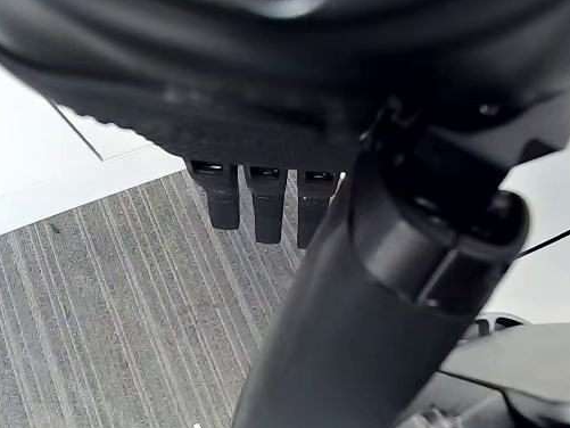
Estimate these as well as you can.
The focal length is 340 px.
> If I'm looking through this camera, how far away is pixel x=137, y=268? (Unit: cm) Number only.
66.7
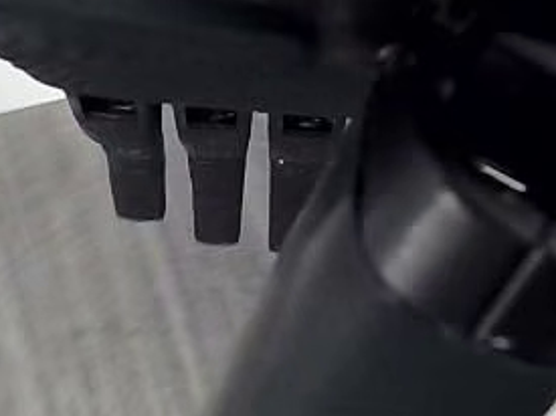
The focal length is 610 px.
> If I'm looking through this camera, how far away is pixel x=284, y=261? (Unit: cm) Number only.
6.4
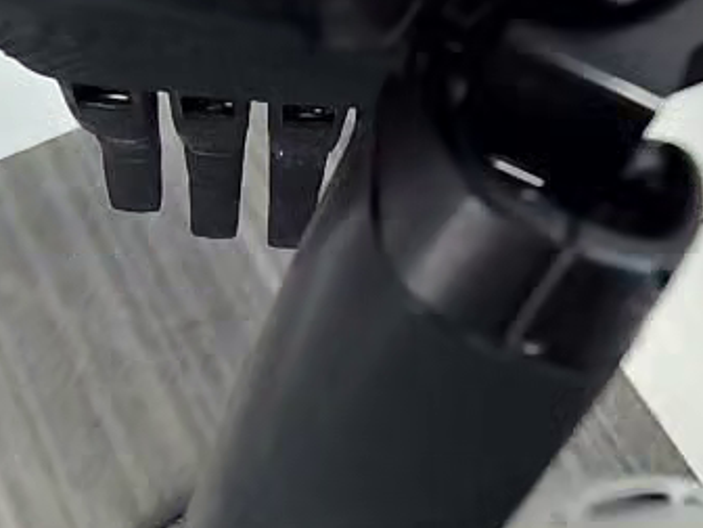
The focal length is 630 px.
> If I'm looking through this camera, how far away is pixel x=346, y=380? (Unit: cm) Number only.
6.1
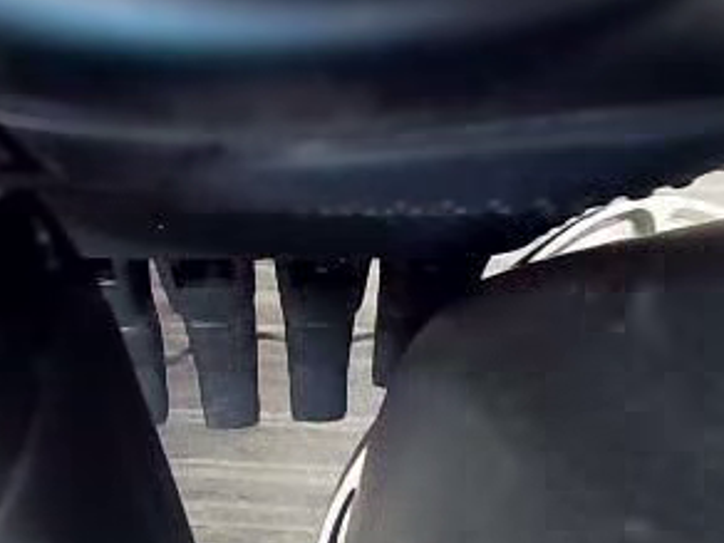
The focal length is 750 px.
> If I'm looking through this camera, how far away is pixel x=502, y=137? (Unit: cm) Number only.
6.5
